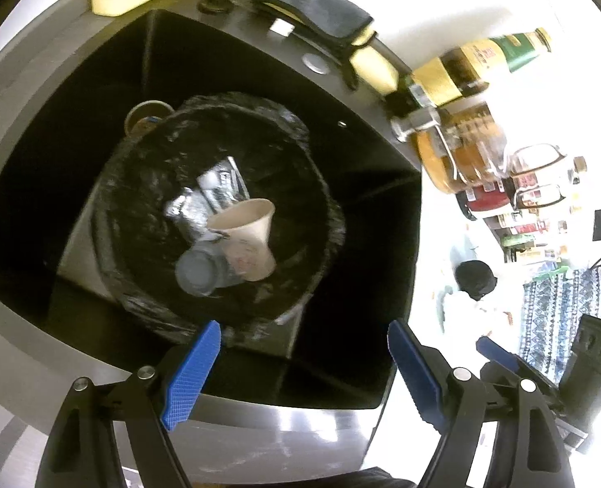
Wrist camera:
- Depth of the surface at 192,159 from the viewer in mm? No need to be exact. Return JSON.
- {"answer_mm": 296}
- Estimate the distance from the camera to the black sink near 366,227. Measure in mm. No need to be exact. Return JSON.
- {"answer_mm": 368}
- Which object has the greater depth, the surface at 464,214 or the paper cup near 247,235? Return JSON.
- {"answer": "surface at 464,214"}
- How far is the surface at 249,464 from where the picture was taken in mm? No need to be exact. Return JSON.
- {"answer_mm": 145}
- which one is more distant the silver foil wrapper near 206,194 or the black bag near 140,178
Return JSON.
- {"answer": "silver foil wrapper"}
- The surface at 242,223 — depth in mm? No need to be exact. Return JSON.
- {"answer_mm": 279}
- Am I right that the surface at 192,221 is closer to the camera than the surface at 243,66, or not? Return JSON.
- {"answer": false}
